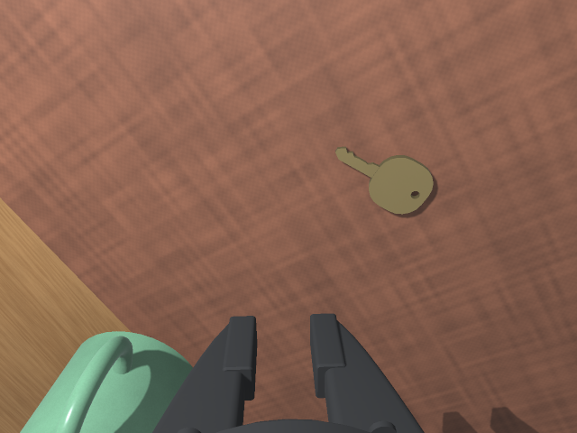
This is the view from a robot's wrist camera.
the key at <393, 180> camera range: 21.1 cm
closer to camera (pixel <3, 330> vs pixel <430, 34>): pixel <430, 34>
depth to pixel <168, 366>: 27.8 cm
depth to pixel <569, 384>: 26.2 cm
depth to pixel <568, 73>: 18.2 cm
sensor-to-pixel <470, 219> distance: 21.9 cm
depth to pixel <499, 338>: 25.2 cm
